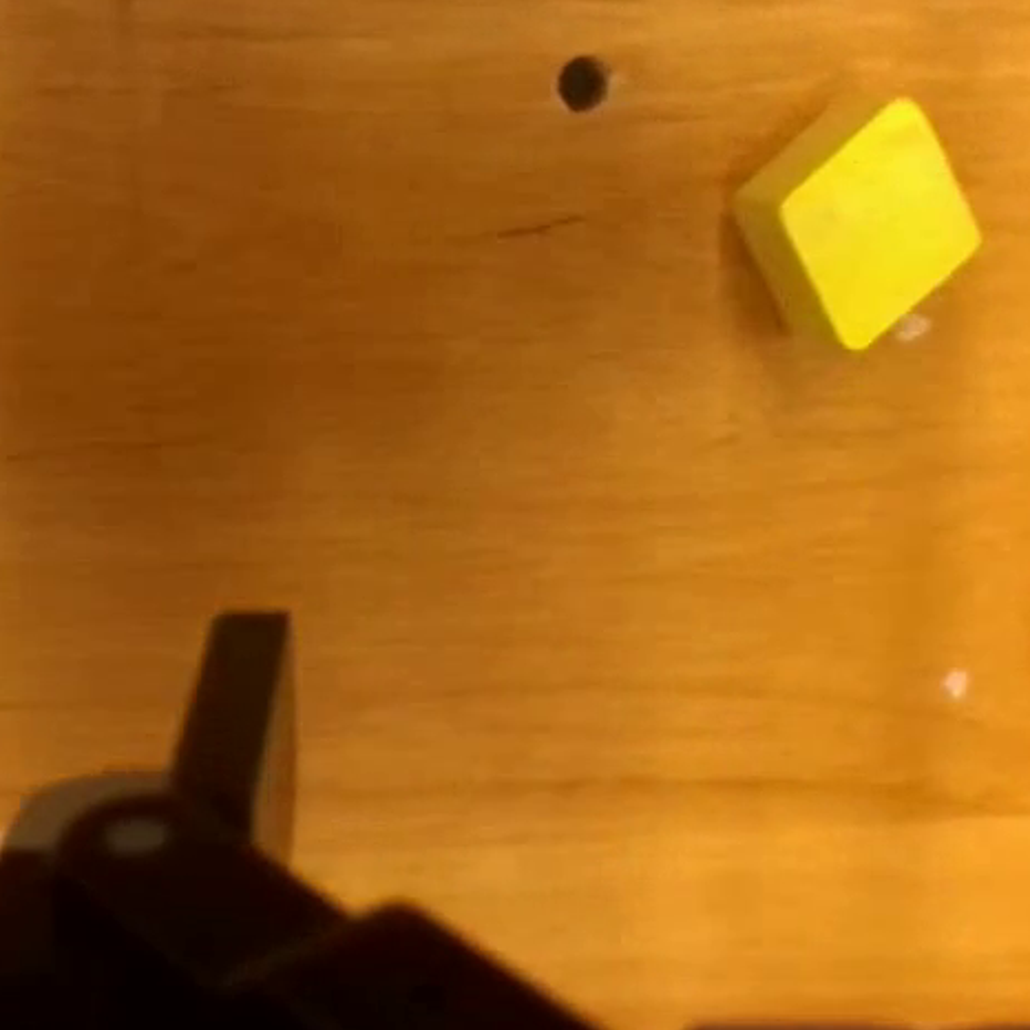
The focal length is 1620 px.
* **width across the block located at (x=867, y=226):** 1.5 inches
* **depth reading for the block located at (x=867, y=226):** 10.6 inches
